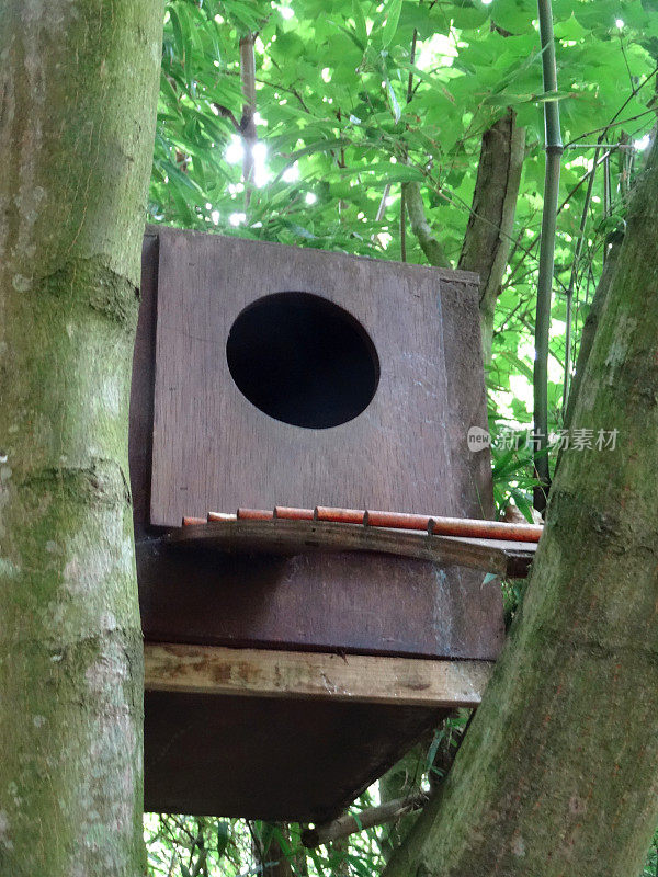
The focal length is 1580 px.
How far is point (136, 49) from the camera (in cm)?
129.4
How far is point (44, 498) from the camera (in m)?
1.151
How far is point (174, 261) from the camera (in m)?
1.578
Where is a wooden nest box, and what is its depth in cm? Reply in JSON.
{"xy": [302, 439], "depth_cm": 153.5}
